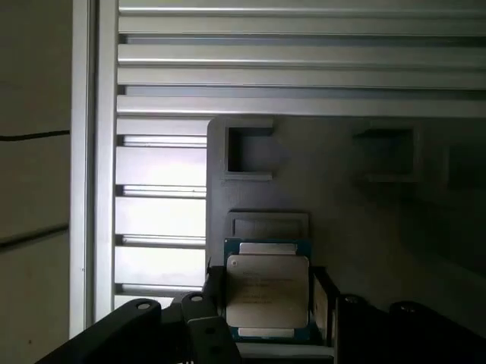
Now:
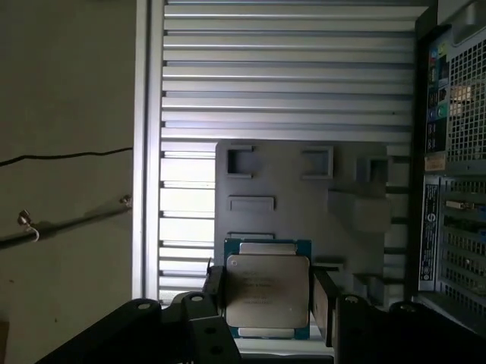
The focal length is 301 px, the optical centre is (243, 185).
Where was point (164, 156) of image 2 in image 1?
[123, 144]
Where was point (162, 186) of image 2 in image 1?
[120, 192]
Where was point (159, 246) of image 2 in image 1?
[116, 291]
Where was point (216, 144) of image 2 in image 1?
[208, 123]
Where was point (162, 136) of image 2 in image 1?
[118, 110]
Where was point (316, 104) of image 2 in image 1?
[376, 56]
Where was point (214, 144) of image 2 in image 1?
[205, 123]
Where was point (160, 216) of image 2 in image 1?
[117, 242]
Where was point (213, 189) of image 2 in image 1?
[202, 198]
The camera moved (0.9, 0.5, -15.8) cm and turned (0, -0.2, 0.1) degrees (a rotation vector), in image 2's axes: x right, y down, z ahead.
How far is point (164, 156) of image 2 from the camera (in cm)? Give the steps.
Same point in image 1: (123, 144)
Lens distortion: small
Corrected for the turn = (123, 144) rotated by (0, 0.2, -0.1) degrees = (124, 144)
Shift in x = 124 - 164 = -40 px
Pixels from centre = 124 - 243 = -119 px
Depth = (focal length × move right - pixels from centre × move ahead) / shift = (301 × 0.9 - (-119) × (-15.8)) / (-40) = (270.9 - 1880.2) / (-40) = -1609.3 / (-40) = 40.2 cm
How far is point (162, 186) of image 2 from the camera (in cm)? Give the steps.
Same point in image 1: (120, 192)
Lens distortion: small
Corrected for the turn = (120, 192) rotated by (0, 0.2, -0.1) degrees = (121, 192)
Shift in x = 121 - 162 = -41 px
Pixels from centre = 121 - 243 = -122 px
Depth = (focal length × move right - pixels from centre × move ahead) / shift = (301 × 0.9 - (-122) × (-15.8)) / (-41) = (270.9 - 1927.6) / (-41) = -1656.7 / (-41) = 40.4 cm
